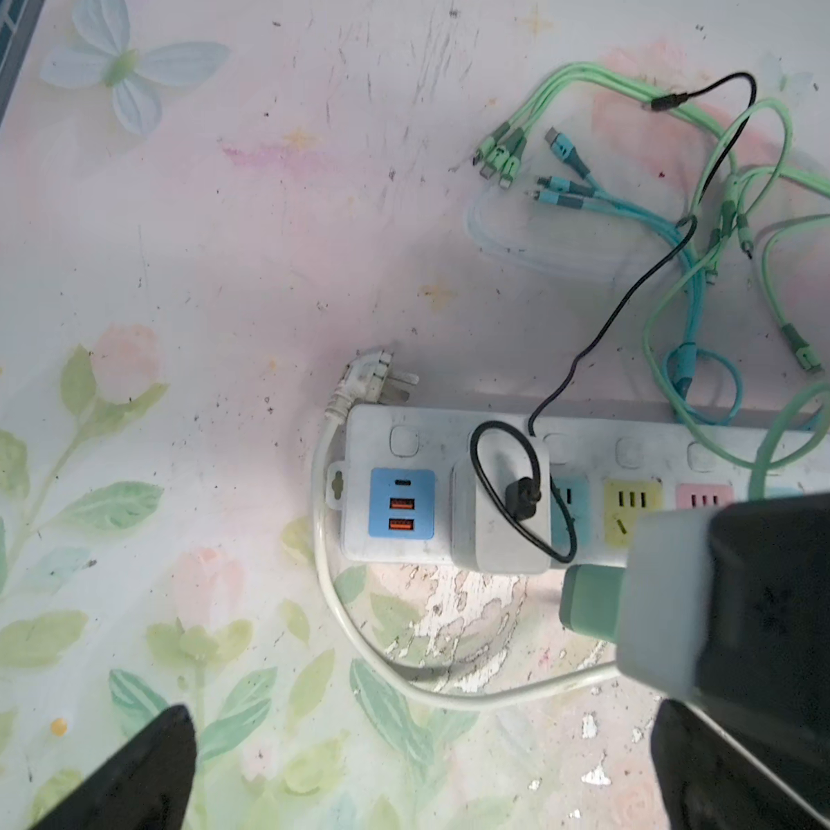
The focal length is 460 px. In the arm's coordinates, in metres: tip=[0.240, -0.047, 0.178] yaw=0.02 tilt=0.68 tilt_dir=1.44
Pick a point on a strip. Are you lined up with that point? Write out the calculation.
Strip: at (442, 438)
Going straight down, the gripper lands at: (380, 617)
Gap right in the picture ≈ 0.031 m
Gap up in the picture ≈ 0.089 m
Picture right, in the arm's axes = (cos(yaw), sin(yaw)) = (cos(0.02), sin(0.02)) = (1.000, 0.020)
Picture up, in the arm's axes = (-sin(yaw), cos(yaw)) = (-0.020, 1.000)
Move = gap right · picture right + gap up · picture up = 0.031 · (1.000, 0.020) + 0.089 · (-0.020, 1.000) = (0.029, 0.090) m
Target = tip + move = (0.240, -0.047) + (0.029, 0.090) = (0.269, 0.043) m
Length of the move = √(0.029² + 0.090²) = 0.095 m
Lined up (within 0.02 m)? 0.095 ≥ 0.02, so no
